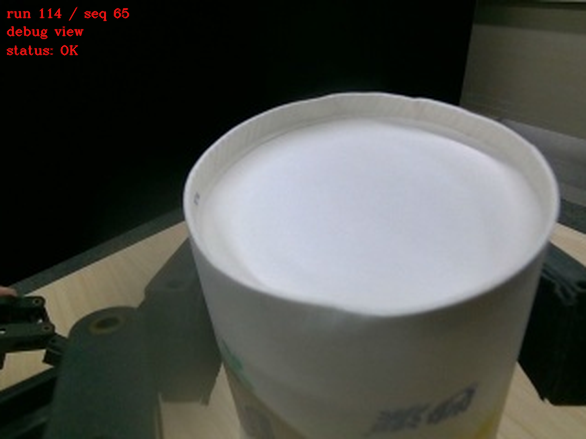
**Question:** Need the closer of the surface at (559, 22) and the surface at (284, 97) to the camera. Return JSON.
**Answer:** {"value": "surface at (284, 97)"}

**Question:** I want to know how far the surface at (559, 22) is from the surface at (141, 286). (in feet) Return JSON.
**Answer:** {"value_ft": 5.0}

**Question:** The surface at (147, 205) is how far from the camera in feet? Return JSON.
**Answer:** {"value_ft": 2.7}

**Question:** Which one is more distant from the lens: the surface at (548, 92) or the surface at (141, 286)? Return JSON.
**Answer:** {"value": "surface at (548, 92)"}

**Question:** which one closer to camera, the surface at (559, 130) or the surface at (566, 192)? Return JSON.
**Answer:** {"value": "surface at (559, 130)"}

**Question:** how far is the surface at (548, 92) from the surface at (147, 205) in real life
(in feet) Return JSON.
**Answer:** {"value_ft": 4.7}

